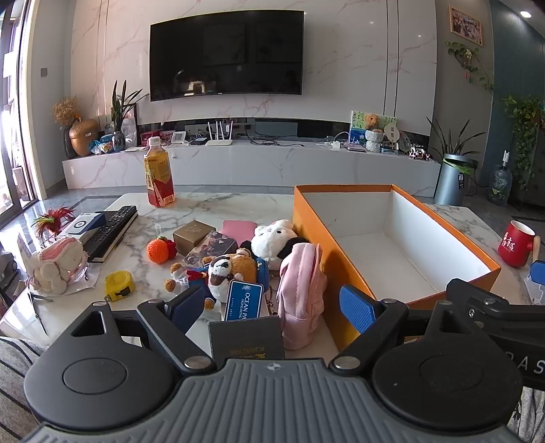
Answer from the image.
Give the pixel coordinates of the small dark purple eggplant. I can't find the small dark purple eggplant in this picture.
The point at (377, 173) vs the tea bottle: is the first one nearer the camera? No
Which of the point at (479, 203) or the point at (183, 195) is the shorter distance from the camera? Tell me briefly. The closer one is the point at (183, 195).
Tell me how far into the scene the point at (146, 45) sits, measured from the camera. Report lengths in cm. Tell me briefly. Depth: 149.0 centimetres.
